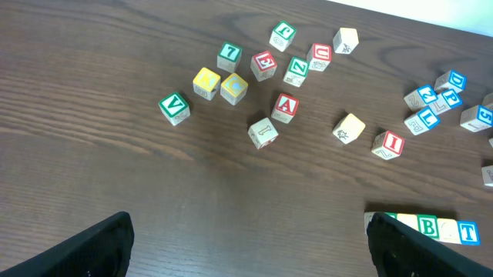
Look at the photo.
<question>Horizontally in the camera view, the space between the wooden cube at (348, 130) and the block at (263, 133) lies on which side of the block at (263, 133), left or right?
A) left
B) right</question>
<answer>B</answer>
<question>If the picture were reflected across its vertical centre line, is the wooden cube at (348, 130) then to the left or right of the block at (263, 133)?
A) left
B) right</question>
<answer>A</answer>
